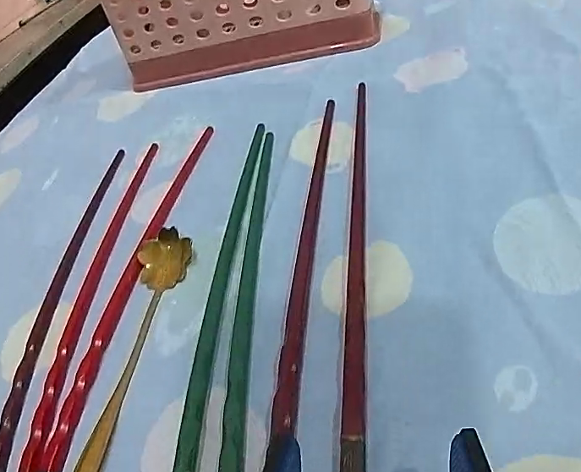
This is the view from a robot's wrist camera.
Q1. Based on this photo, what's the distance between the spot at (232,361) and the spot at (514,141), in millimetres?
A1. Around 153 millimetres, point to point.

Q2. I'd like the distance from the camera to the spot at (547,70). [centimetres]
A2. Estimated at 25.4 centimetres.

